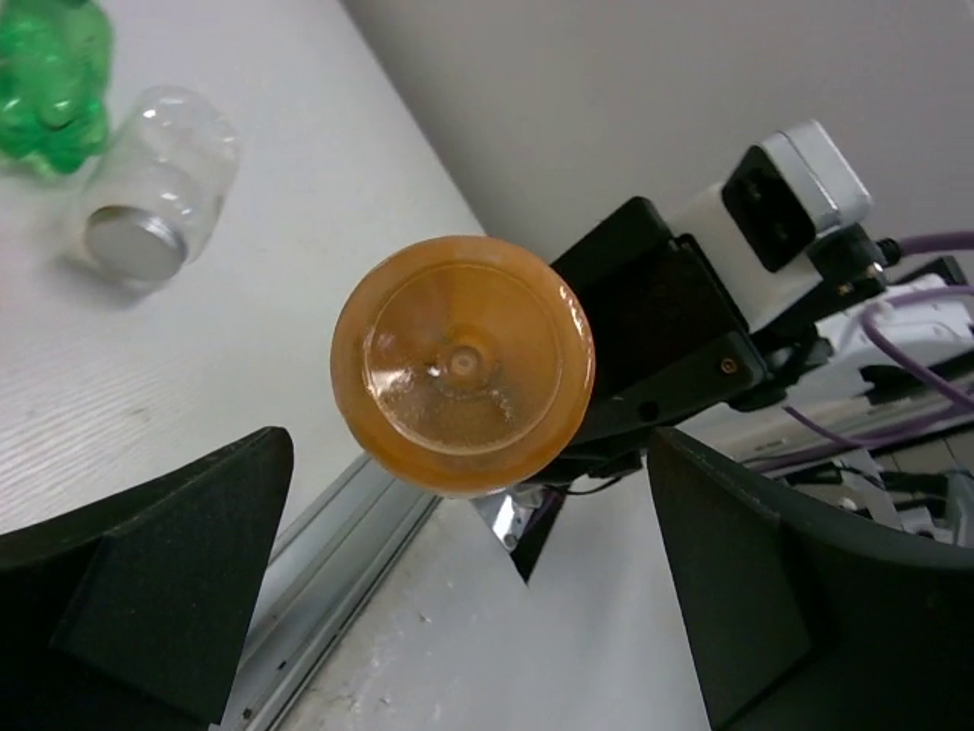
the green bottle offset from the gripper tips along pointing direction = 293 mm.
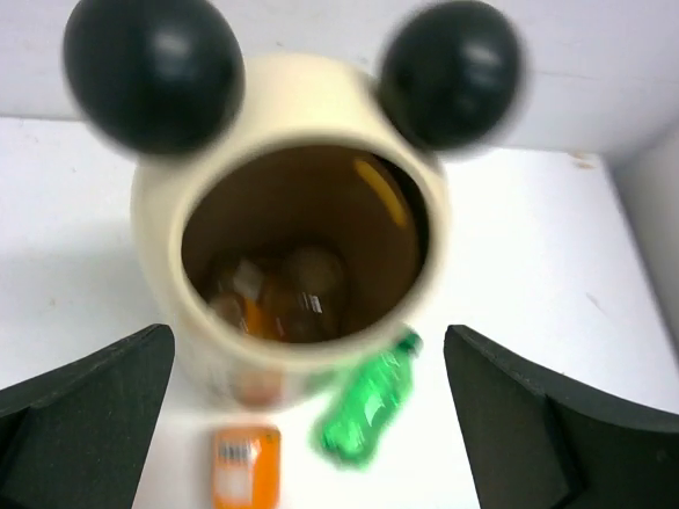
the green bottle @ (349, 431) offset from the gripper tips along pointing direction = 93 mm.
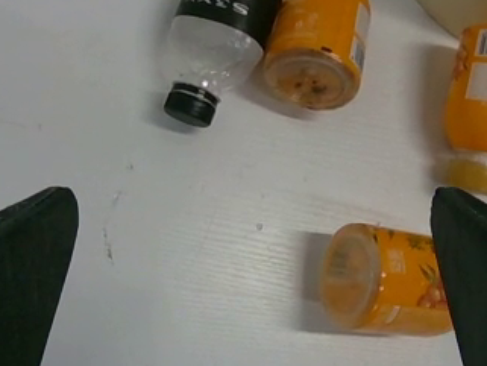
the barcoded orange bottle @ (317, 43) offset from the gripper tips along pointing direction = 189 mm.
